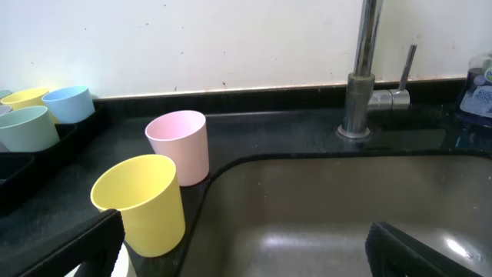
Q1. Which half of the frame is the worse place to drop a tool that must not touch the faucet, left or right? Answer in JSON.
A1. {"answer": "right"}

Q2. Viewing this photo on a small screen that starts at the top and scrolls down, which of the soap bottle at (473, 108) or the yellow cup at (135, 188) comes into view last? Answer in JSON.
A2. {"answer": "the yellow cup"}

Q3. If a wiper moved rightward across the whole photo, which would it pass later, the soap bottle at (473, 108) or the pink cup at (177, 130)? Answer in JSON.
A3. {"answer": "the soap bottle"}

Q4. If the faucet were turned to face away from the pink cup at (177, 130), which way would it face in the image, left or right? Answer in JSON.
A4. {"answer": "right"}

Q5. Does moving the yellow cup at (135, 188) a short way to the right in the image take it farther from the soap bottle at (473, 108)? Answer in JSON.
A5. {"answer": "no"}

